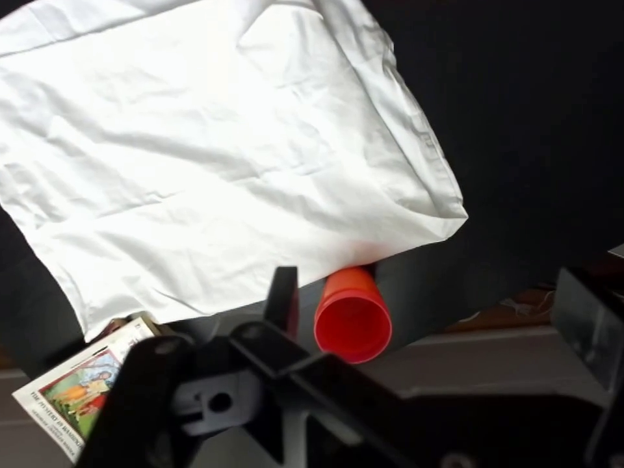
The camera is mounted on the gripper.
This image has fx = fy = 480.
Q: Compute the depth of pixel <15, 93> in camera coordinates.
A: The depth is 49.4 centimetres.
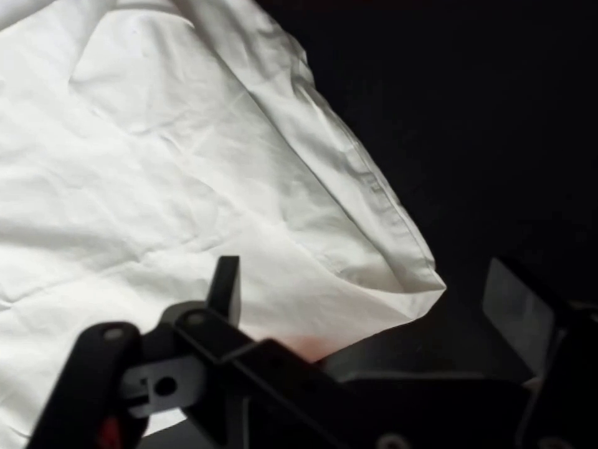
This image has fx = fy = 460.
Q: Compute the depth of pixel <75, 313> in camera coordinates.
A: The depth is 34.7 centimetres.
